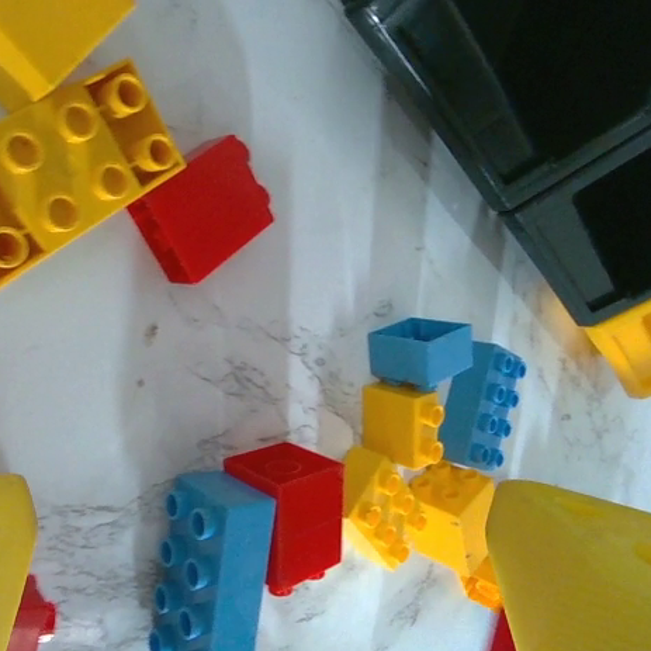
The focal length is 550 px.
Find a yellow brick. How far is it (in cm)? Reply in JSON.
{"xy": [402, 415], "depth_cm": 23.0}
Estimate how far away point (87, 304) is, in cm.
16.3
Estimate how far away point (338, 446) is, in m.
0.240
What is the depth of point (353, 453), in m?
0.242
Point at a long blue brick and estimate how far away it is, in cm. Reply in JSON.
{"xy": [215, 551], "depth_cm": 16.8}
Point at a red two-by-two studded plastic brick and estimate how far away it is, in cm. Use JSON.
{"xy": [303, 478], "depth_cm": 18.5}
